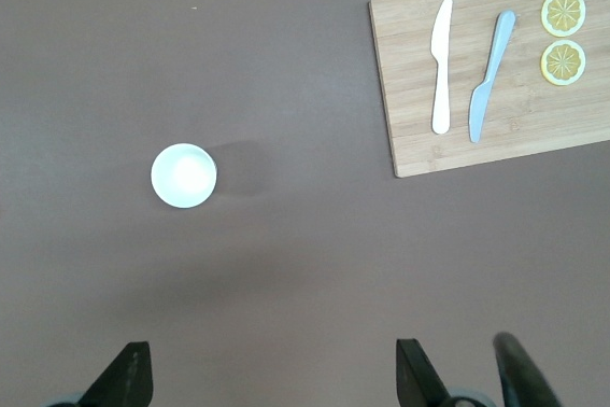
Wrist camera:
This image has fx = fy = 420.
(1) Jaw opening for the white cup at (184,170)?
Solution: Something like 8.0 cm.
